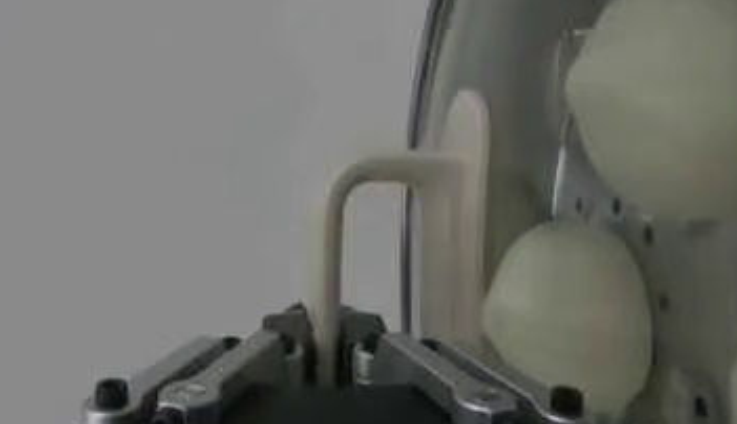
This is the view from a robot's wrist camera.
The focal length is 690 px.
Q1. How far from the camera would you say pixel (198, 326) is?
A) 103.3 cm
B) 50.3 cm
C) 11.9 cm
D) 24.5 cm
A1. B) 50.3 cm

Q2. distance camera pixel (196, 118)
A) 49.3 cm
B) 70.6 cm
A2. A) 49.3 cm

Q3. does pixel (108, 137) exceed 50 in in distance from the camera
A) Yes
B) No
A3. B) No

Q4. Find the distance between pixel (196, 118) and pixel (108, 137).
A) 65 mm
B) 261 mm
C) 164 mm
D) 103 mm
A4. A) 65 mm

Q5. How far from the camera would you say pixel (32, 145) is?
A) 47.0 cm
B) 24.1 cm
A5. A) 47.0 cm

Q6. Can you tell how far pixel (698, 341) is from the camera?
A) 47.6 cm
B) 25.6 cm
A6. B) 25.6 cm

